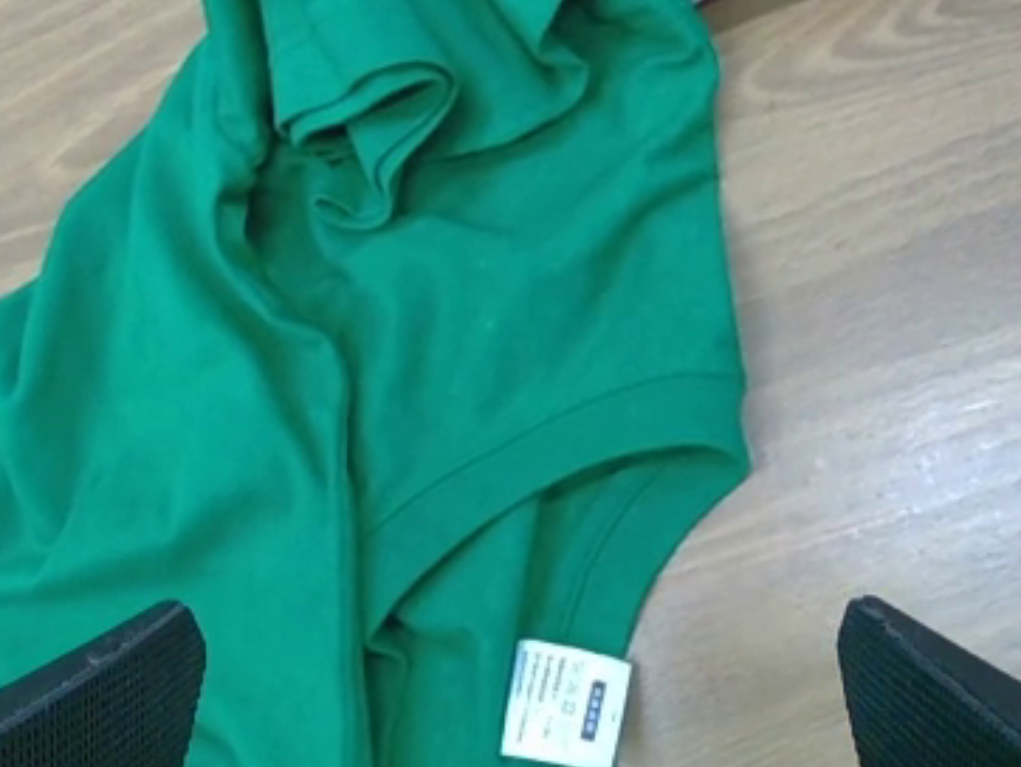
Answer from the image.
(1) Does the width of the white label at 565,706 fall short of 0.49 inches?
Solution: No
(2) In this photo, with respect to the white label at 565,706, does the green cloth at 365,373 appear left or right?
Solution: left
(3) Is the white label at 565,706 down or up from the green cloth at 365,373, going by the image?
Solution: down
